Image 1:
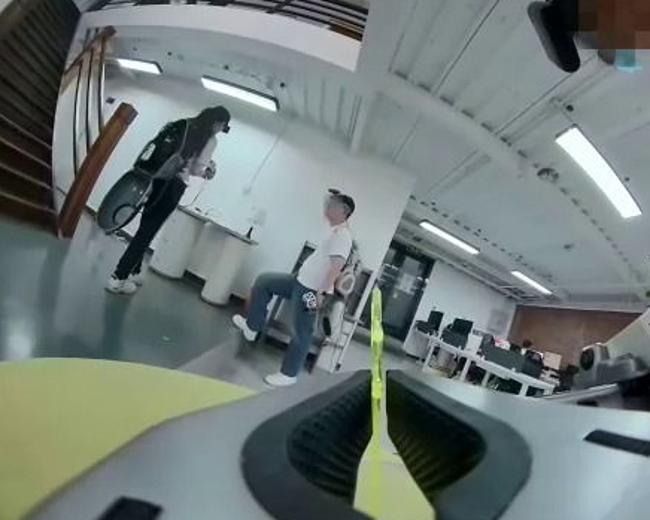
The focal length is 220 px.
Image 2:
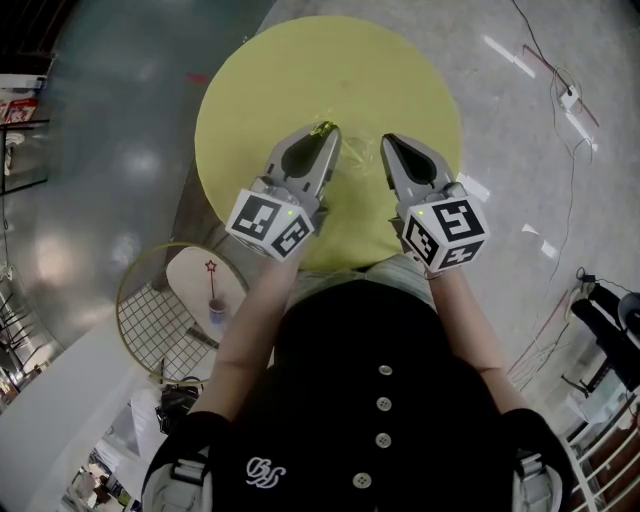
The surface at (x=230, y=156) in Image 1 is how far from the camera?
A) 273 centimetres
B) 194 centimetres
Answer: A)
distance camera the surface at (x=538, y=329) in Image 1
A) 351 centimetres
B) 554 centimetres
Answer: A)
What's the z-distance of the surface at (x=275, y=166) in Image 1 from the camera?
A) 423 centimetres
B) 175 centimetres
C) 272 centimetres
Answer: C)
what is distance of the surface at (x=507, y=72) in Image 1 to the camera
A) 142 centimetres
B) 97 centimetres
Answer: B)
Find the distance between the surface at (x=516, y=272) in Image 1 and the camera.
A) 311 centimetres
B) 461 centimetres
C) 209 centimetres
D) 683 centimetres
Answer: A)
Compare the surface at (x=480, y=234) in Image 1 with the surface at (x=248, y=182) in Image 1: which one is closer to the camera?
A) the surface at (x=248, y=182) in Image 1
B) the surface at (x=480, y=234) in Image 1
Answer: A)
